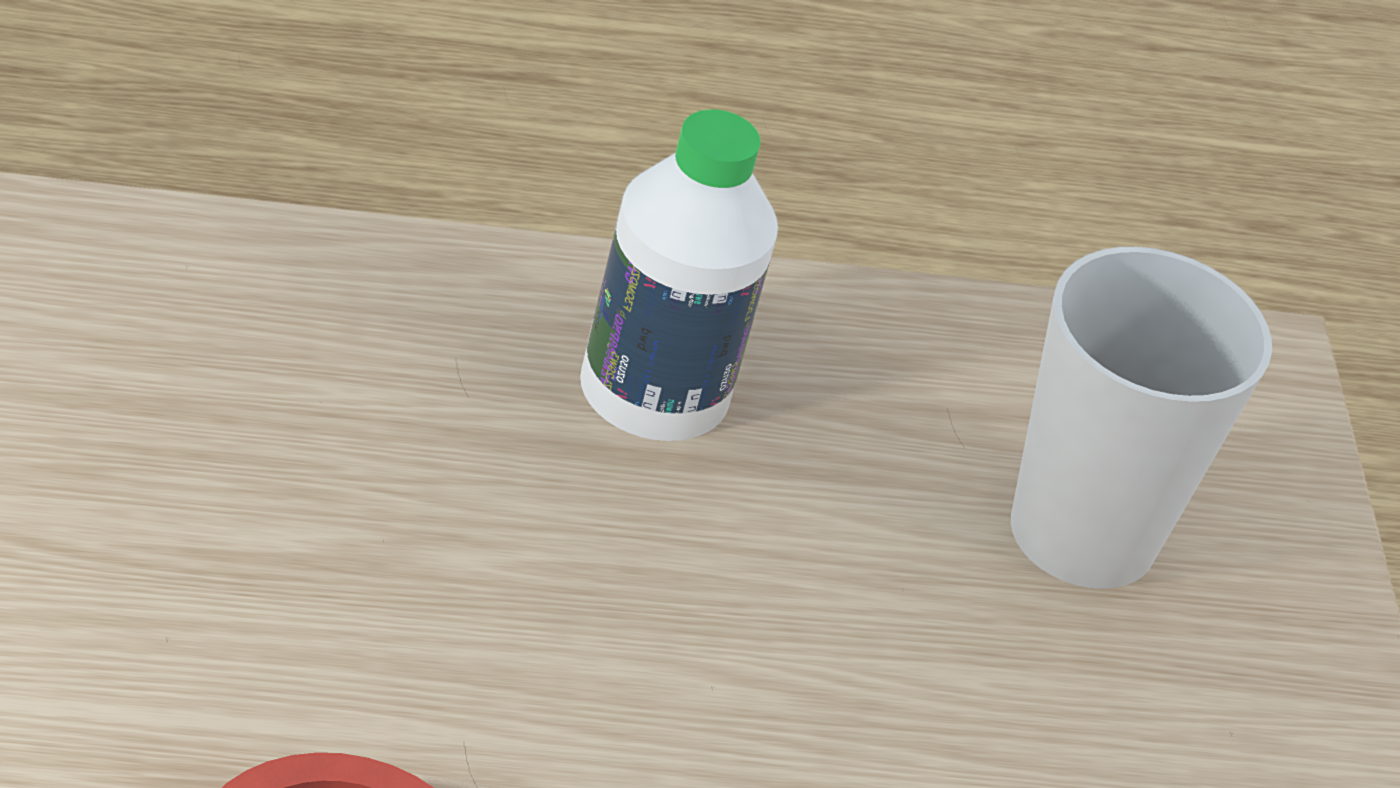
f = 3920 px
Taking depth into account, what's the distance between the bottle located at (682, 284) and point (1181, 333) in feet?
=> About 0.6 ft.
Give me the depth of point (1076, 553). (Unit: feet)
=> About 4.9 ft.
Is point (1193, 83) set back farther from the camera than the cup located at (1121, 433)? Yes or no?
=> Yes.
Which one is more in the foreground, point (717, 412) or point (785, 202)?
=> Point (717, 412).
